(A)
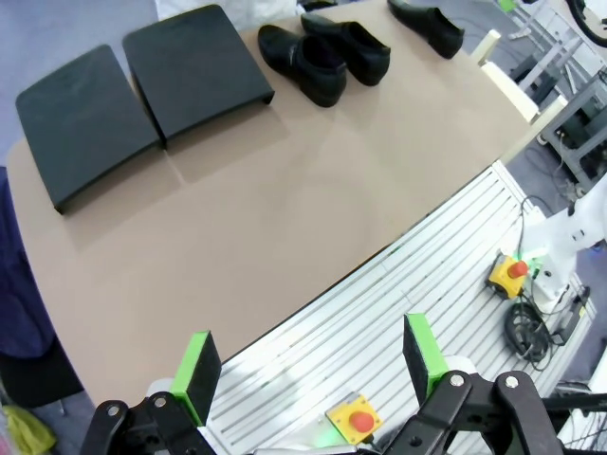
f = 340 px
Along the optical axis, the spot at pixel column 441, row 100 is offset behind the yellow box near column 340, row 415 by nineteen centimetres.
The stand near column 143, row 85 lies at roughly fifty-two centimetres from the camera.
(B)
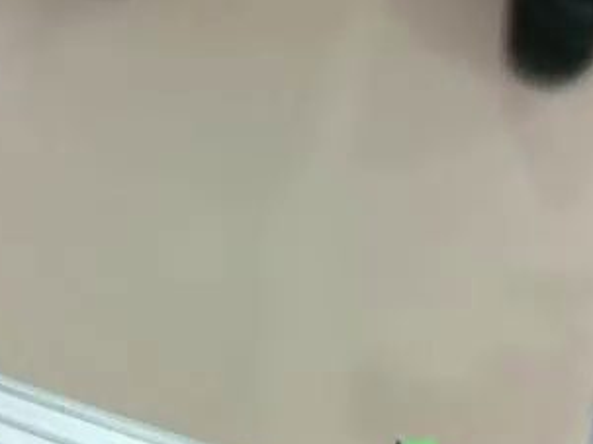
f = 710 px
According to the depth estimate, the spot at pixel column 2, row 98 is forty-nine centimetres from the camera.
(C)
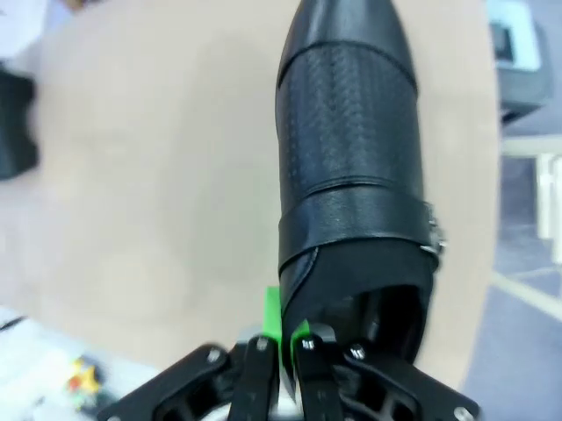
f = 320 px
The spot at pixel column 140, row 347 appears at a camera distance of forty-five centimetres.
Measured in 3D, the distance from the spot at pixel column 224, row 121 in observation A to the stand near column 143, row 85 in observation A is seventeen centimetres.
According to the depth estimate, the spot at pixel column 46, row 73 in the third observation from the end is one hundred fifty-nine centimetres from the camera.
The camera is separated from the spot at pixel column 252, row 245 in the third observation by thirty-six centimetres.
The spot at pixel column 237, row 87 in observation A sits fifty-seven centimetres from the camera.
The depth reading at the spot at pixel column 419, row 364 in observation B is forty-seven centimetres.
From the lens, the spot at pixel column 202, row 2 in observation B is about forty-nine centimetres away.
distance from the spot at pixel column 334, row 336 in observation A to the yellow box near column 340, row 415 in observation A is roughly sixteen centimetres
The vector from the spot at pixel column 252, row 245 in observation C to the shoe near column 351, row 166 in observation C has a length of twenty-five centimetres.
